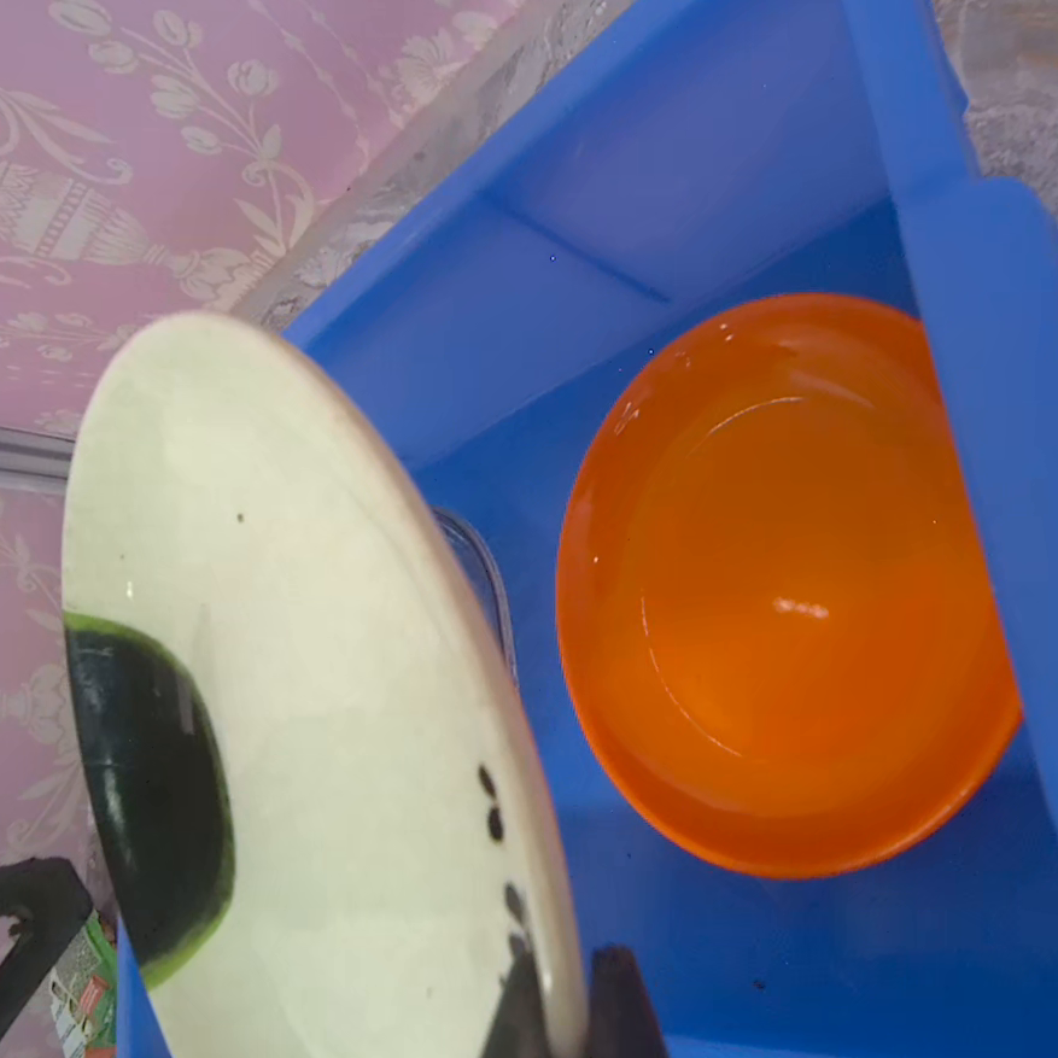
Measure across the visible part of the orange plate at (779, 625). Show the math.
Real size: about 14.7 cm
Opposite edges: (698, 326), (840, 871)
Apparent size = sqrt((840 - 698)^2 + (871 - 326)^2) = 563 px
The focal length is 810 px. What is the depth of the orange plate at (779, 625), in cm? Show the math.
Distance = focal length * real size / apparent size = 810 * 14.7 / 563 = 21.1 cm
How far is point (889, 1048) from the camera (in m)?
0.21
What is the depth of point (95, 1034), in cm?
55.0
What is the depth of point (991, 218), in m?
0.12
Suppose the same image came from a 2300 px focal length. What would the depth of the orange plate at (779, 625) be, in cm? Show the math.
Distance = focal length * real size / apparent size = 2300 * 14.7 / 563 = 60.1 cm
